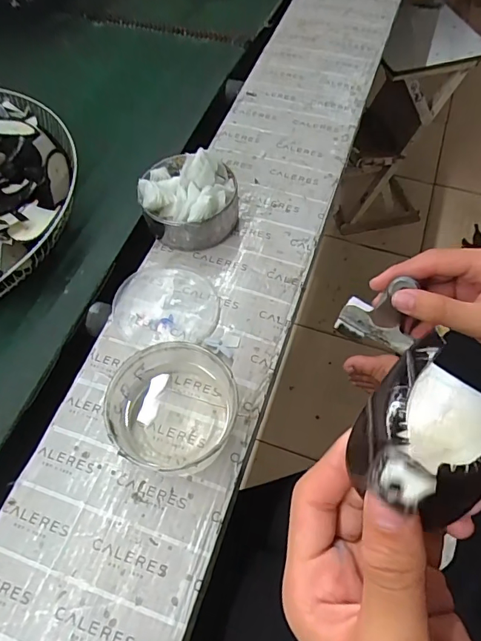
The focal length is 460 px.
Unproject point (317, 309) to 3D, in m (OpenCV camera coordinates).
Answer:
(0.266, -0.039, 1.566)

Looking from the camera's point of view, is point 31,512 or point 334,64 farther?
point 334,64

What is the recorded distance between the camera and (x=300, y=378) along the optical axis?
1.420 meters

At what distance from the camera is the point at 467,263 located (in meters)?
0.313

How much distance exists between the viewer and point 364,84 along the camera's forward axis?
0.751 meters

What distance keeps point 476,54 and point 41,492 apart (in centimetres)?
151.5

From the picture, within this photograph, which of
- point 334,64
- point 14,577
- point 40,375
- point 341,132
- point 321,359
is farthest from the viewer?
point 321,359

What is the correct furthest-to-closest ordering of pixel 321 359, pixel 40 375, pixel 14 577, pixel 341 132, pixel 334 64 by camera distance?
1. pixel 321 359
2. pixel 334 64
3. pixel 341 132
4. pixel 40 375
5. pixel 14 577

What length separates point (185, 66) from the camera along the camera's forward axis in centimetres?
83.7

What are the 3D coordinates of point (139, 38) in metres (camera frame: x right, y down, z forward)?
(-0.198, -0.554, 0.894)

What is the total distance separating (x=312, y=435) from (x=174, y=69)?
98.7 cm

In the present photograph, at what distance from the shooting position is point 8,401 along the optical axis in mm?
501

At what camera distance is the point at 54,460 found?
443 millimetres

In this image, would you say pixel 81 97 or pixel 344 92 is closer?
pixel 344 92

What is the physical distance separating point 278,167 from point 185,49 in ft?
1.306

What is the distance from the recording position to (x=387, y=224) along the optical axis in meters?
1.788

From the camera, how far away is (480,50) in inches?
50.95

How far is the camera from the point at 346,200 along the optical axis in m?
1.876

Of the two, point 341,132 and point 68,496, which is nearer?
point 68,496

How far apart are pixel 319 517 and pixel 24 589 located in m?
0.325

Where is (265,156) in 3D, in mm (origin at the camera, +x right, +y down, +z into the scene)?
(37, -241, 668)

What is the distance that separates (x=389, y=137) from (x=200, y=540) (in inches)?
54.40

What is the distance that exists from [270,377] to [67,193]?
0.344m
